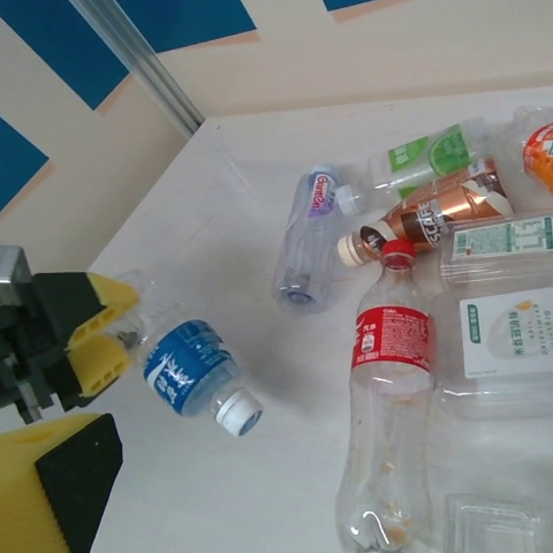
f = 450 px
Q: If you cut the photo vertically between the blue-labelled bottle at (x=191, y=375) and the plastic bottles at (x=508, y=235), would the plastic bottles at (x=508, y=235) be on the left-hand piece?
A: No.
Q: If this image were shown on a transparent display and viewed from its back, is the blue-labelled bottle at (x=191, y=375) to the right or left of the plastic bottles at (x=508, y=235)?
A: Right.
